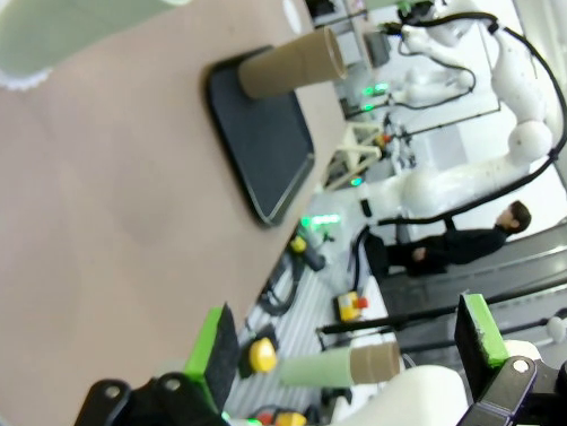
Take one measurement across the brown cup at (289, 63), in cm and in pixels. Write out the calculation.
Actual size ≈ 6.8 cm
Edge pixels: (284, 46), (297, 88)
Apparent size = sqrt((297 - 284)^2 + (88 - 46)^2) = 44 px
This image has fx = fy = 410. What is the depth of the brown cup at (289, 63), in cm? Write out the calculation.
Depth = focal length * actual size / apparent size = 410 * 6.8 / 44 = 63.4 cm
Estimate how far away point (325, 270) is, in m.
1.182
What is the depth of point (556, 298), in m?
3.170
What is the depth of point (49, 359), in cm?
23.7
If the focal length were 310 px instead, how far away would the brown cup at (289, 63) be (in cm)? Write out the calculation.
Depth = focal length * actual size / apparent size = 310 * 6.8 / 44 = 47.9 cm
